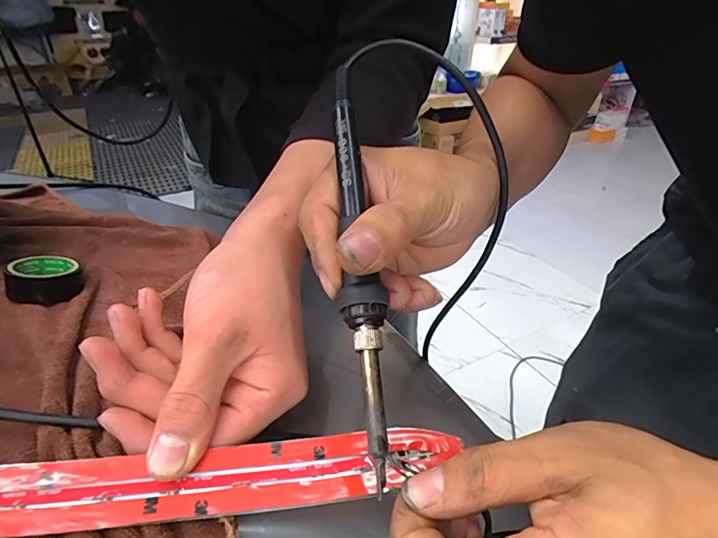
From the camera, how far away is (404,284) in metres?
0.212

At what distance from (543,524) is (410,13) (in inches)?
14.36

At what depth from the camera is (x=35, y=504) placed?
0.173m

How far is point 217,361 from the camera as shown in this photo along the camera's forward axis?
0.663 ft

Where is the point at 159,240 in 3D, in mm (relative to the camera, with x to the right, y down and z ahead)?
(-195, -28, 426)

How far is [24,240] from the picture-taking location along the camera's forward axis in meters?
0.381

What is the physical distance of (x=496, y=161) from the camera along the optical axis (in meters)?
0.267

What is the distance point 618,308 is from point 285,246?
1.423ft

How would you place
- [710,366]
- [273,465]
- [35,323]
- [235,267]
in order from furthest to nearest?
[710,366]
[35,323]
[235,267]
[273,465]

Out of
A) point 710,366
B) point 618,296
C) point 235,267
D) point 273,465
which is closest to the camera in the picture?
point 273,465

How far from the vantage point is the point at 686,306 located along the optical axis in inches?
16.84

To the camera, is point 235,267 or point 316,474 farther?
point 235,267

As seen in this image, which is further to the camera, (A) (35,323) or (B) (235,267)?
(A) (35,323)

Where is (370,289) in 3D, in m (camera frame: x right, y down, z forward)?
(0.005, 0.009, 0.193)

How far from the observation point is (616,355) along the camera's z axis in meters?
0.501

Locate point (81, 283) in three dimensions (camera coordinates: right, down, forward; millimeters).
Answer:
(-202, 11, 319)

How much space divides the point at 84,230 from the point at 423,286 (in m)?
0.346

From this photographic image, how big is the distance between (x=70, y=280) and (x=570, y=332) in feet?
6.156

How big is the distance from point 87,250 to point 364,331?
0.318 meters

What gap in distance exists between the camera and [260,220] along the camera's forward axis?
0.245 m

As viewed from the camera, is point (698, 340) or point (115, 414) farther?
point (698, 340)

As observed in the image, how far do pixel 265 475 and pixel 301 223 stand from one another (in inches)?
4.68

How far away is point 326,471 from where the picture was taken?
20.1 centimetres
